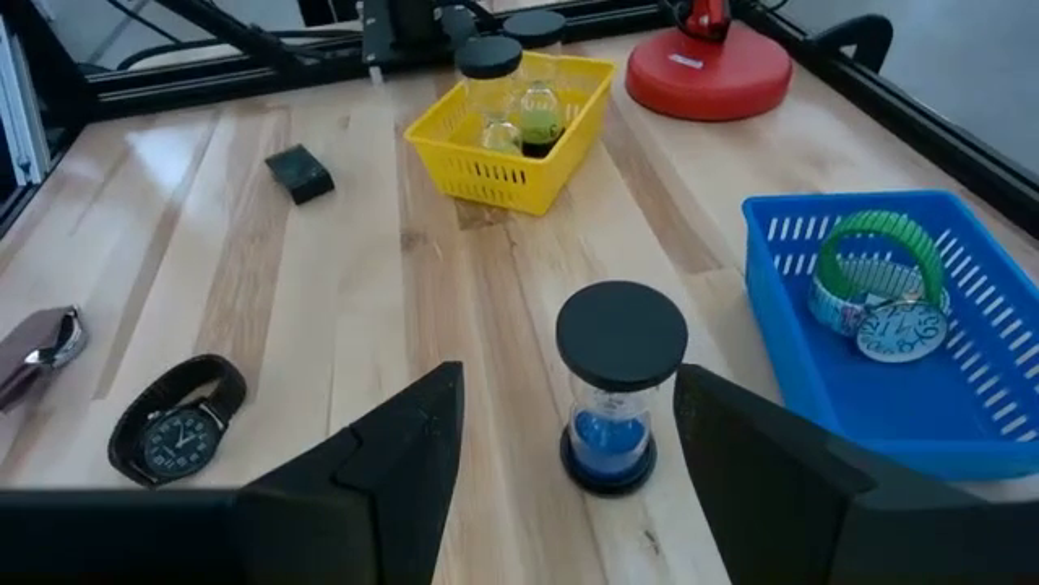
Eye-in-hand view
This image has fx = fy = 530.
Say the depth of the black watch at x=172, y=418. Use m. 0.256 m
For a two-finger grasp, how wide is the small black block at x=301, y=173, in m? 0.036 m
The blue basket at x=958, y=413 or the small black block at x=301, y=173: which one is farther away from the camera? the small black block
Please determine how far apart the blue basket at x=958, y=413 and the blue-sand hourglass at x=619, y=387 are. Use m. 0.199 m
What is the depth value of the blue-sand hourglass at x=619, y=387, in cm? 17.5 cm
